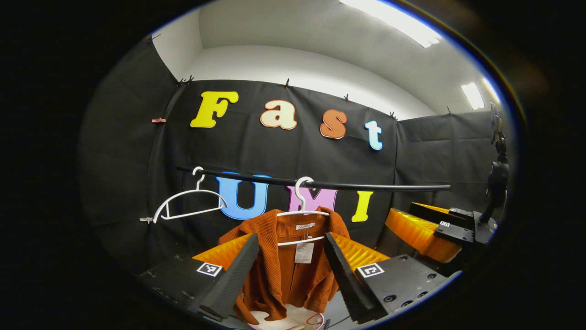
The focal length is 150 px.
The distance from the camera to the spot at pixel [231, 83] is 80.7 cm.
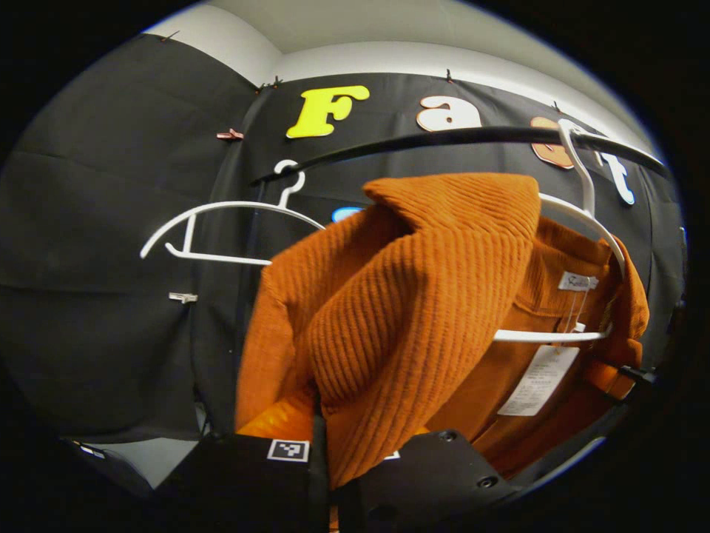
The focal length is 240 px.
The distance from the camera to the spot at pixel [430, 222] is 7.6 cm.
